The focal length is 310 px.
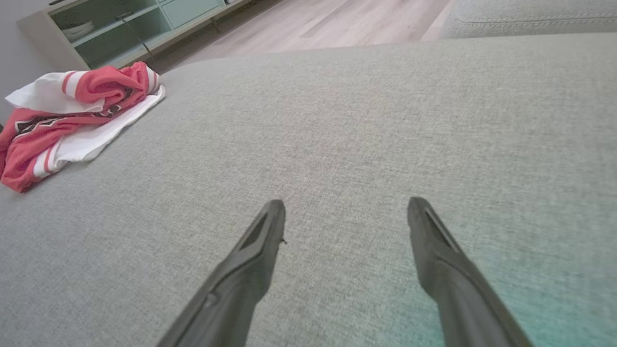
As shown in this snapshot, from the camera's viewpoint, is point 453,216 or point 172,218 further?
point 172,218

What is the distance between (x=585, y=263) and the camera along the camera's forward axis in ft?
0.315

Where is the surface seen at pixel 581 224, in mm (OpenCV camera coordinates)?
(107, 20, 106)

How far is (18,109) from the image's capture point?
357mm

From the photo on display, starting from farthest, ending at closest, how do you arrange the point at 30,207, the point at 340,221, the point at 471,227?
the point at 30,207 → the point at 340,221 → the point at 471,227

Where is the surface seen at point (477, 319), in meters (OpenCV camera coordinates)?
(0.037, 0.032, 0.061)

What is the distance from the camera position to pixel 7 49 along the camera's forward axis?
1634mm

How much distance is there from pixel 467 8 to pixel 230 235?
47.9cm

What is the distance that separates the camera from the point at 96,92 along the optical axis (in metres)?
0.366

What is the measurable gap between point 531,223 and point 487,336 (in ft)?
0.259

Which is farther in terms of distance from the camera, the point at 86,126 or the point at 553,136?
the point at 86,126

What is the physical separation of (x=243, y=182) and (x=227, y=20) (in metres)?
2.753

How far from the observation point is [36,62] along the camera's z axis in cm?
173.7

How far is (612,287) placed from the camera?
0.289 feet

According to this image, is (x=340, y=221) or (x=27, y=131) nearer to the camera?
(x=340, y=221)

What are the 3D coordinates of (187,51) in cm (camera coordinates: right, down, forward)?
(-81.4, -82.8, 218.4)

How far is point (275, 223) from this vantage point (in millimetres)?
98

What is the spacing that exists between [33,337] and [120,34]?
2052 millimetres

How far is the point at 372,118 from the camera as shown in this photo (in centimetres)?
20.5

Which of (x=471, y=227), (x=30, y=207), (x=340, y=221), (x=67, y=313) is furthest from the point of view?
(x=30, y=207)

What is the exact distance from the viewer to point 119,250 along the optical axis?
20.0 centimetres

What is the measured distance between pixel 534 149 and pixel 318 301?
0.126 metres

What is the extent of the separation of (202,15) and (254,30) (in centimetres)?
33.2
